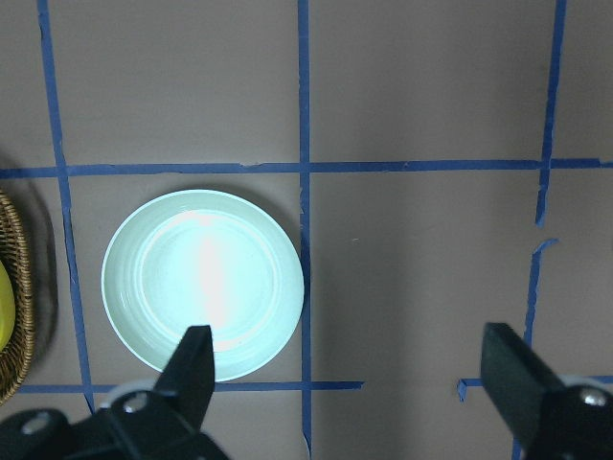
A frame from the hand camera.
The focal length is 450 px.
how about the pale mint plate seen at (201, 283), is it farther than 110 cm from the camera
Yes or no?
no
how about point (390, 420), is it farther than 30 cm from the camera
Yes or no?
yes
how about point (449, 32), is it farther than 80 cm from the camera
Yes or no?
no
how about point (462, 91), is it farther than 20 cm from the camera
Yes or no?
yes
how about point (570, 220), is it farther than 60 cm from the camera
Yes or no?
no
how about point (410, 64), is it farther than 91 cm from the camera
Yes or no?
no
